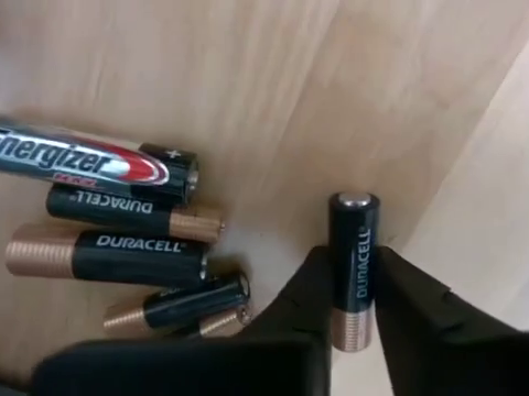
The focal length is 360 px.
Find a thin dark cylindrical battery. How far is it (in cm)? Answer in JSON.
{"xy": [353, 207], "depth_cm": 8.7}
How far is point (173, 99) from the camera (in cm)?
8.6
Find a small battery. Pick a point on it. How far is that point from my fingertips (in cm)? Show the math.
Where the fingertips would meet: at (350, 261), depth: about 10.9 cm
Small battery: at (52, 251), depth: about 8.9 cm
Ahead = object depth - fingertip depth = 8.9 - 10.9 = -2.0 cm
Right of the fingertips: about -7.7 cm
Down from the fingertips: about -0.6 cm
Distance = sqrt(ahead^2 + right^2 + down^2) = sqrt((-2.0)^2 + (-7.7)^2 + (-0.6)^2) = 8.0 cm
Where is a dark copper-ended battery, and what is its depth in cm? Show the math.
Position in the image: (184, 221)
Edges: (47, 200), (223, 227)
Apparent span = sqrt((223 - 47)^2 + (227 - 200)^2) = 178 px
Real span: about 4.2 cm
Distance = focal length * real span / apparent span = 360 * 4.2 / 178 = 8.5 cm
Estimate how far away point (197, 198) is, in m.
0.095
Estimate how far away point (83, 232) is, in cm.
9.2
